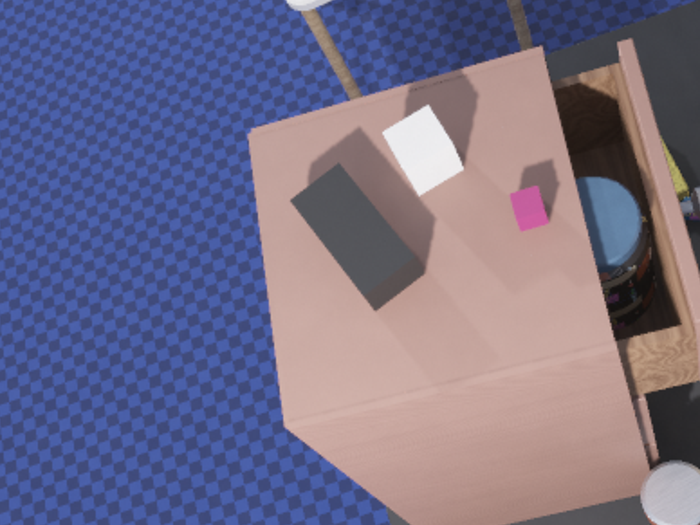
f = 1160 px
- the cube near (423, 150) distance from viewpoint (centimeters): 86.2
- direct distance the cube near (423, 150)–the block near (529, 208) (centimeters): 9.0
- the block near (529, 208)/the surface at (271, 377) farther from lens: surface at (271, 377)
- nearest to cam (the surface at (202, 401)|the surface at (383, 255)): surface at (383, 255)
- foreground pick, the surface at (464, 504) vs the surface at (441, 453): surface at (441, 453)
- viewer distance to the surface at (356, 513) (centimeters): 225.5
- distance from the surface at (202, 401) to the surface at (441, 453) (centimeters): 155.4
